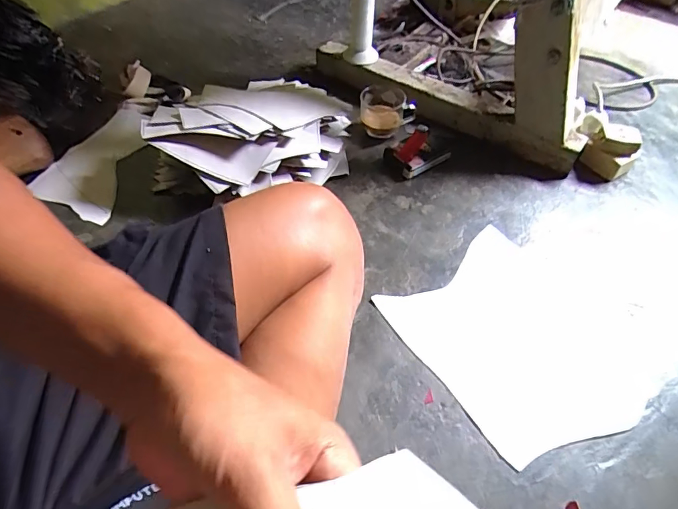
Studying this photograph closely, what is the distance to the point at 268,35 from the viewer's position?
103.2 cm

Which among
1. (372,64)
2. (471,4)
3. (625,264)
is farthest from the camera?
(471,4)

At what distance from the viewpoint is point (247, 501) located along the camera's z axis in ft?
0.563

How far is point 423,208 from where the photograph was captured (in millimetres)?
677

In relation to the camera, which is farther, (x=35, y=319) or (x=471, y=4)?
(x=471, y=4)

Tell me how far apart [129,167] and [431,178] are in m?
0.468

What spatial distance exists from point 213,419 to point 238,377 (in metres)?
0.024

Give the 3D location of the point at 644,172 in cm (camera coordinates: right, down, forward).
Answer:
(49.0, -13.2, 73.9)

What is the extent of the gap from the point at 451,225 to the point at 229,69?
1.752 ft

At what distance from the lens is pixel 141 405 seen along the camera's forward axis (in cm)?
21.5

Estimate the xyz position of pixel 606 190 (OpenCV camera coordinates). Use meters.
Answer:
(0.413, -0.099, 0.712)

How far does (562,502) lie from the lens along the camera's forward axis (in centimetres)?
43.3

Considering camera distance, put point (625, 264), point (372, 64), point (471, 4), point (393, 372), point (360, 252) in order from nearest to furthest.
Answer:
point (360, 252) → point (393, 372) → point (625, 264) → point (372, 64) → point (471, 4)

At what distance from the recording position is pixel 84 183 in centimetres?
68.9

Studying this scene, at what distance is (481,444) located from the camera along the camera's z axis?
46.7 cm

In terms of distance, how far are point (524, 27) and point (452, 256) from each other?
32.9cm

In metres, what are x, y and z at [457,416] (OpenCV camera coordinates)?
(0.124, 0.170, 0.483)

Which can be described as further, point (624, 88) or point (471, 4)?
point (471, 4)

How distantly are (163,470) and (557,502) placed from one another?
0.385 meters

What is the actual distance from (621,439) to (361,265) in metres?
0.319

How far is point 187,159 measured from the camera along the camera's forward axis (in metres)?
0.603

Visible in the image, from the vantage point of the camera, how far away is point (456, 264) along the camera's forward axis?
23.83 inches

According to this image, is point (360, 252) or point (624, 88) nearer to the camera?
point (360, 252)
